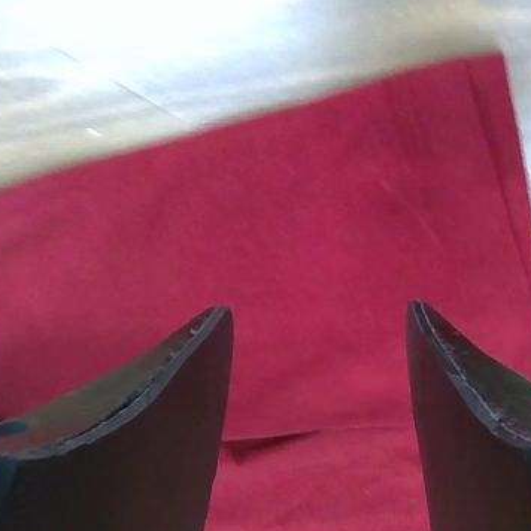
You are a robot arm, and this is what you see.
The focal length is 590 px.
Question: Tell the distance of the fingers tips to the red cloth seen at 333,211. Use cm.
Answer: About 6.5 cm.

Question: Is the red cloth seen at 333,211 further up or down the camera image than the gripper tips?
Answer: Up.

